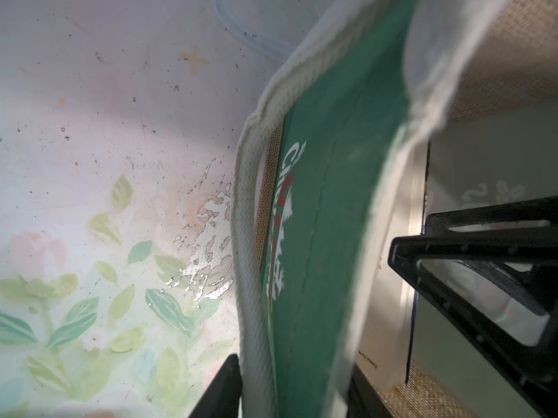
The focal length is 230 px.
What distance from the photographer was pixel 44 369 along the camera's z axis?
0.721 ft

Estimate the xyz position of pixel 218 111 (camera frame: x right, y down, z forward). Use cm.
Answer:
(-5.9, -8.9, 23.7)

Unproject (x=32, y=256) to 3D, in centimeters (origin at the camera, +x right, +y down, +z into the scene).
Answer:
(-20.8, 3.8, 20.7)

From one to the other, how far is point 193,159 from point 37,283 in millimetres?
165

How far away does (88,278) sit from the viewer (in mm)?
222

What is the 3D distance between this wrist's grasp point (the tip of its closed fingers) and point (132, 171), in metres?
0.207

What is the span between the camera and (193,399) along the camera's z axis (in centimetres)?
26.7

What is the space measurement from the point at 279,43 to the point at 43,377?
1.232ft

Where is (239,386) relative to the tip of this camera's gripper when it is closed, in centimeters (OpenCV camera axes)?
(-2.0, 0.8, -0.7)

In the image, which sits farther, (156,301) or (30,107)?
(156,301)

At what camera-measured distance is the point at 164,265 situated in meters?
0.240

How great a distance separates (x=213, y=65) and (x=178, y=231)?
15.4 cm

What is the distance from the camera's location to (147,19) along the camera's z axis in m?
0.212

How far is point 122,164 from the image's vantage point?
0.219 metres

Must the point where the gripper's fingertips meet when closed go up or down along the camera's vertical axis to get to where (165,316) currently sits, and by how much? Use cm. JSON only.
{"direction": "down", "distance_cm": 5.1}

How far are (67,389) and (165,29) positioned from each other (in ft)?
1.071

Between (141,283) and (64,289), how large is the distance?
6.0 centimetres

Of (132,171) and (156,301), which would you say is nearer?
(132,171)

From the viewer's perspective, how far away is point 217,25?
227 mm

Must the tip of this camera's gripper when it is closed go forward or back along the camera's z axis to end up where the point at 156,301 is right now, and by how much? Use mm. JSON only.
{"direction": "forward", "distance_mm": 149}

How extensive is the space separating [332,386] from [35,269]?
10.45 inches

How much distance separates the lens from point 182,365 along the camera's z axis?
0.259m

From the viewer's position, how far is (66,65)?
200mm

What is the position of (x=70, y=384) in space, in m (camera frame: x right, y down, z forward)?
(-0.199, 0.158, 0.228)
